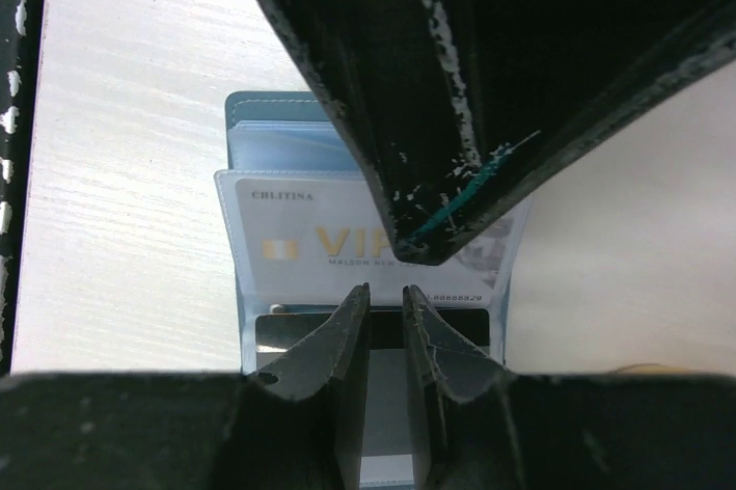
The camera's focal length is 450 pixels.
Q: How far away does the white VIP card at pixel column 283, row 246 sit from the point where this was shot? Tell me briefly.
A: 13.5 cm.
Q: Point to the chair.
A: This image doesn't seem to have a chair in it.
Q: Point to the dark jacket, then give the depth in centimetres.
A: This photo doesn't show any dark jacket.
